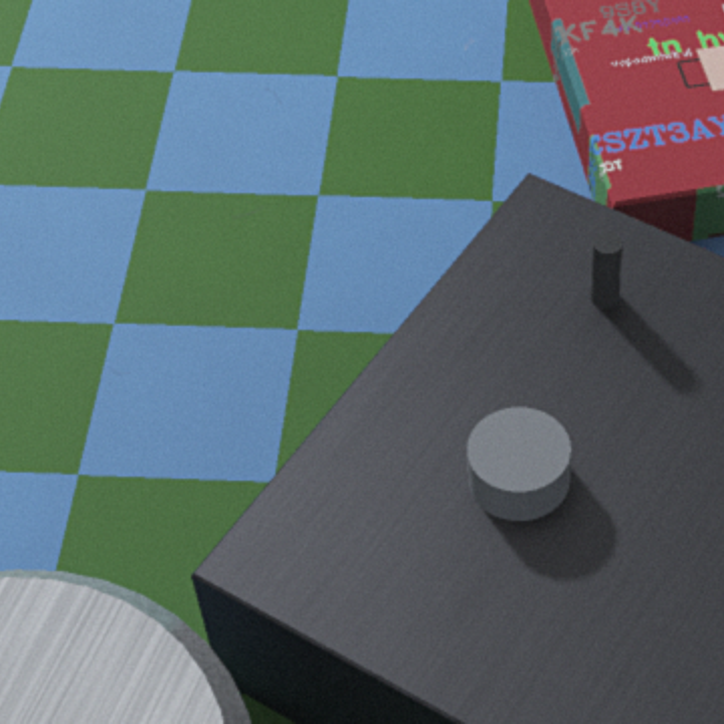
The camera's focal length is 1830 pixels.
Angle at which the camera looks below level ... 51°
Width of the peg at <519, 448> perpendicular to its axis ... 1.7 centimeters
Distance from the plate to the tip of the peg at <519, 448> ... 0.9 centimeters
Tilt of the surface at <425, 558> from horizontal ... 0°
